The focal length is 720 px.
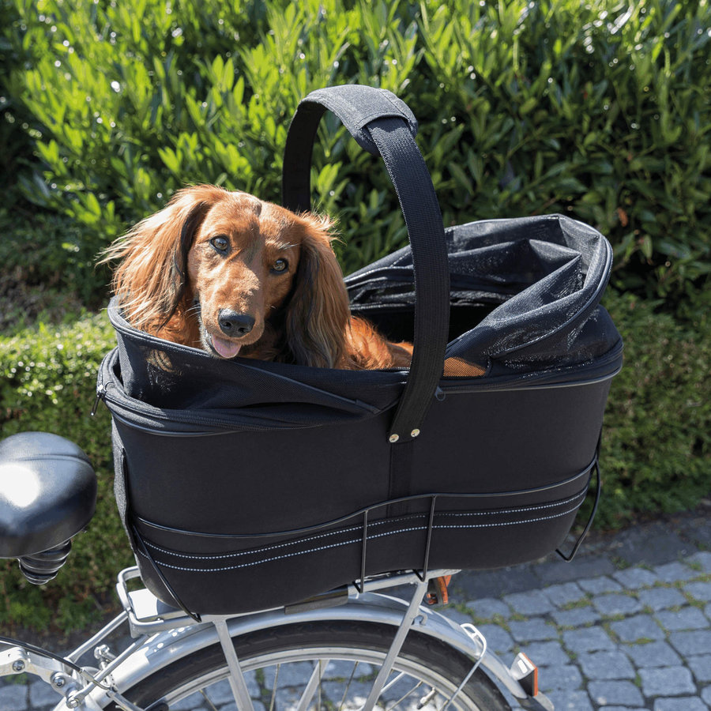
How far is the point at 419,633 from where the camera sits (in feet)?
6.18

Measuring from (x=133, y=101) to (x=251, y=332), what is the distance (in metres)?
2.51

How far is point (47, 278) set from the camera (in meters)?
4.46

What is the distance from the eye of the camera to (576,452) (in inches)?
66.7

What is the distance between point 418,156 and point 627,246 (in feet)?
8.90

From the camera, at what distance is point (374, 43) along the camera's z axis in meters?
3.45

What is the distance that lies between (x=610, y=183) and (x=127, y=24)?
8.69 feet

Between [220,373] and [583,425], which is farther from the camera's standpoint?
[583,425]

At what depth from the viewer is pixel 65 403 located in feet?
10.1

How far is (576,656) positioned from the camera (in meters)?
3.13

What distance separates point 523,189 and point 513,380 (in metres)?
2.34

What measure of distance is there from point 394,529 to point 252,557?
0.32m

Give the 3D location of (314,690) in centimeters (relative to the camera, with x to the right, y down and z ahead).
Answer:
(-12, 99, 212)

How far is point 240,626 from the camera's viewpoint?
5.77 ft

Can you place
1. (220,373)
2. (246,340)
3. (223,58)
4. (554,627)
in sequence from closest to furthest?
(220,373), (246,340), (554,627), (223,58)

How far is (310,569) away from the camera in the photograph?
1.58 metres

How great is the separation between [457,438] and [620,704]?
6.43 ft

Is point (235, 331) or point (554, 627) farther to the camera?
point (554, 627)

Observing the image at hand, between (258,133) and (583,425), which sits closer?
(583,425)

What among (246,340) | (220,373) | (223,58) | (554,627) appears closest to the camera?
(220,373)

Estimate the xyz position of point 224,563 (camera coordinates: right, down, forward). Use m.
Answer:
(-0.27, 0.44, 1.50)

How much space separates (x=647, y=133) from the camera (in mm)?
3750

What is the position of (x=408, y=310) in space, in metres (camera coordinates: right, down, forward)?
(0.19, -0.16, 2.61)
